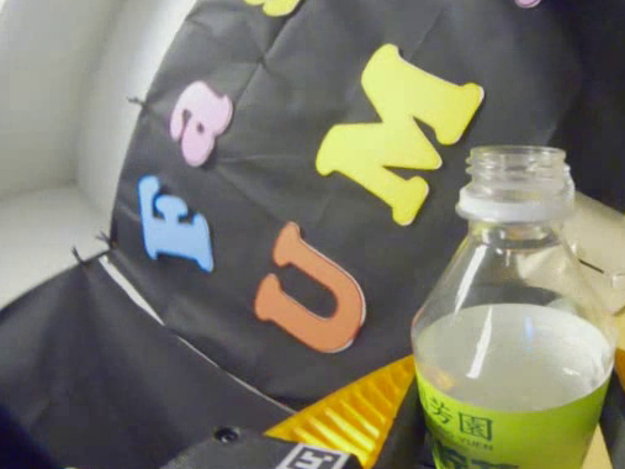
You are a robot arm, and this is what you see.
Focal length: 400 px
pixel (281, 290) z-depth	994 millimetres
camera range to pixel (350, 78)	813 millimetres
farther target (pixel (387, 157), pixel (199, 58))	Pixel (199, 58)
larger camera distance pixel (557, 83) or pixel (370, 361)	Pixel (370, 361)
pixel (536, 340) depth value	86 millimetres
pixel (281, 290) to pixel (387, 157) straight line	459 millimetres
